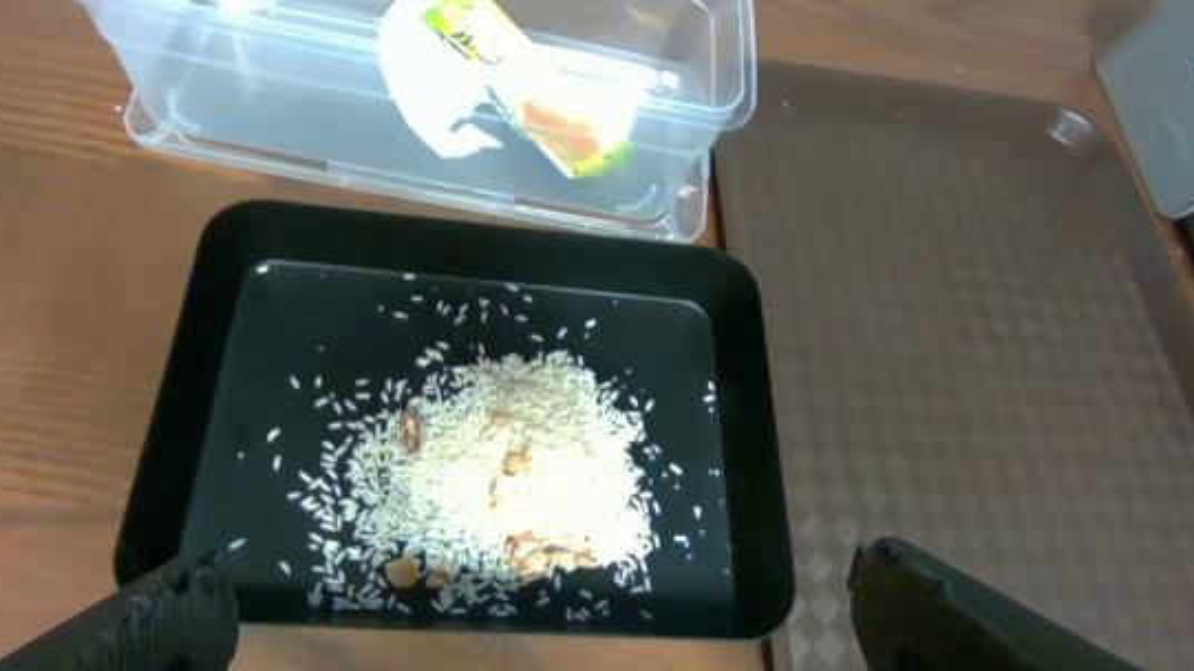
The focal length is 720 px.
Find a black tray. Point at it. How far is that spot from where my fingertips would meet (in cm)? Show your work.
Where the fingertips would meet: pixel (529, 582), depth ≈ 9.5 cm
Black tray: pixel (303, 268), depth ≈ 36.9 cm
Ahead = object depth − fingertip depth = 36.9 − 9.5 = 27.4 cm
Right of the fingertips ≈ -11.9 cm
Down from the fingertips ≈ -6.5 cm
Total distance = √(ahead² + right² + down²) = √(27.4² + (-11.9)² + (-6.5)²) = 30.6 cm
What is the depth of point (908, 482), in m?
0.370
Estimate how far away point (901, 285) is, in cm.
42.6
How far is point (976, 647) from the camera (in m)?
0.067
